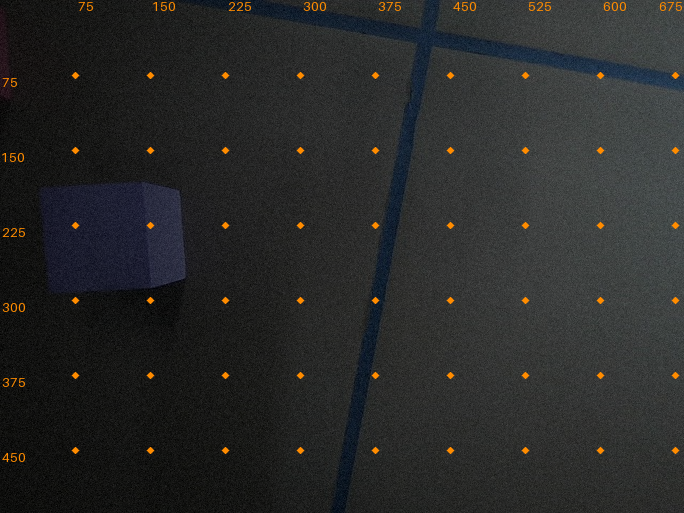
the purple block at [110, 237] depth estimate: 0.280 metres
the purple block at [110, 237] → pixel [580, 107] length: 0.310 metres
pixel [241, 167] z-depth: 0.338 metres
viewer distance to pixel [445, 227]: 0.337 metres
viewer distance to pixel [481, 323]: 0.340 metres
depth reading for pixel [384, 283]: 0.340 metres
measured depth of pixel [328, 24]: 0.332 metres
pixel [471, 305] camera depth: 0.339 metres
